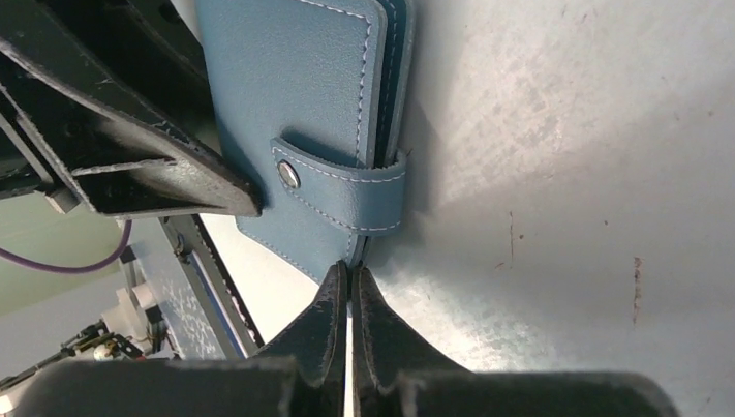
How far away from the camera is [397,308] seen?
0.531 ft

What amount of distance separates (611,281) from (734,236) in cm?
2.4

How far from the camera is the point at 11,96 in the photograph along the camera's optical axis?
0.496 feet

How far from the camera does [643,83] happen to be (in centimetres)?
7.6

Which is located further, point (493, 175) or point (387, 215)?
point (387, 215)

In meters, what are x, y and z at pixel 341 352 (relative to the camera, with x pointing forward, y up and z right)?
(0.077, -0.025, -0.005)

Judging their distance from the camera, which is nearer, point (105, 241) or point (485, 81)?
point (485, 81)

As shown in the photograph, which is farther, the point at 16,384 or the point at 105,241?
the point at 105,241

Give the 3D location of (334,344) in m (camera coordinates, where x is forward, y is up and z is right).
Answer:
(0.082, -0.025, -0.006)

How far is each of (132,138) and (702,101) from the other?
0.169 meters

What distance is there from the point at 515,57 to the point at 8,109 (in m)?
0.182

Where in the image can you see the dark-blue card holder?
(297, 67)

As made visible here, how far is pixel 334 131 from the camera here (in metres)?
0.121

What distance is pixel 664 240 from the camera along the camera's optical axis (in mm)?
82

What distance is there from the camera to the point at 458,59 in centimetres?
10.4

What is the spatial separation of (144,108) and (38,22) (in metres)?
0.042

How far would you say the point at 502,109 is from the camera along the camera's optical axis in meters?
0.099

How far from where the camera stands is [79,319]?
1.755 meters
